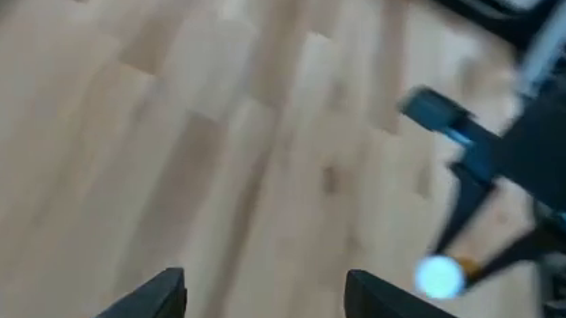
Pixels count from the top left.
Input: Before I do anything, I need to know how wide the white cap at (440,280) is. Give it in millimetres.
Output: 29 mm.
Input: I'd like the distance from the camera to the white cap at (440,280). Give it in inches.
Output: 11.0 in.
